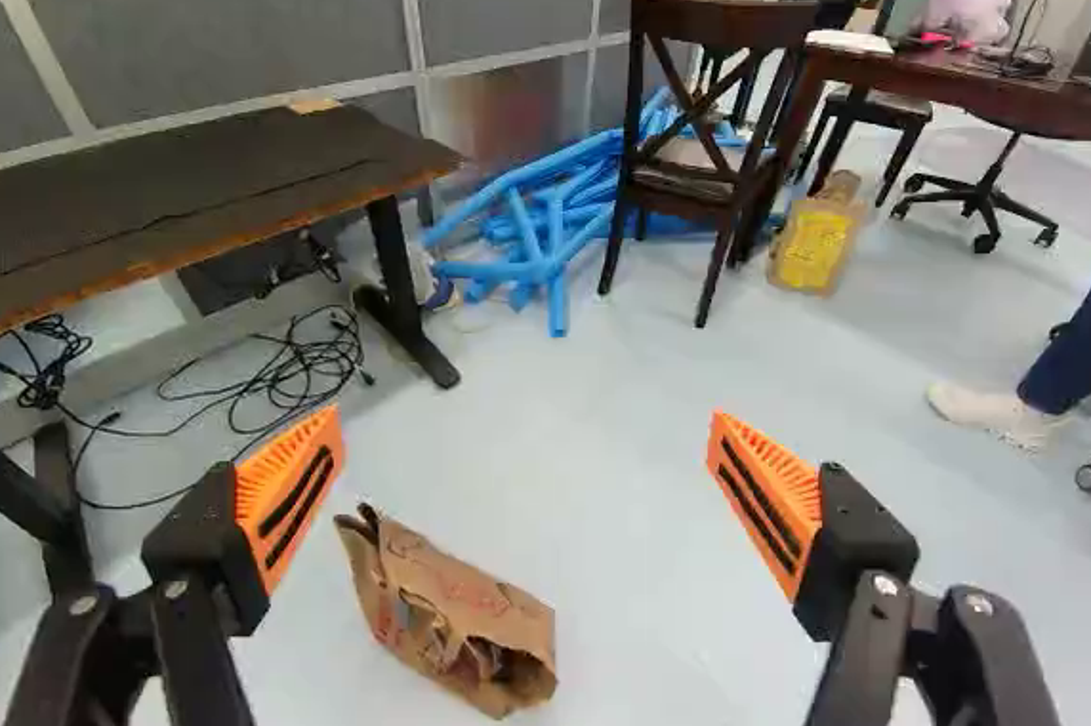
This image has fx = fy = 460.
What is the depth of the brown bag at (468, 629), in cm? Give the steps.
Actual size ≈ 35.4 cm
Edges: (345, 551), (556, 685)
Size in the image = √((556 - 345)² + (685 - 551)²) = 250 px
Distance from the camera = focal length × actual size / size in the image = 460 × 35.4 / 250 = 65.1 cm
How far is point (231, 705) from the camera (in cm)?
8.2
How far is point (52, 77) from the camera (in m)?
0.934
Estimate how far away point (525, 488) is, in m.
1.089
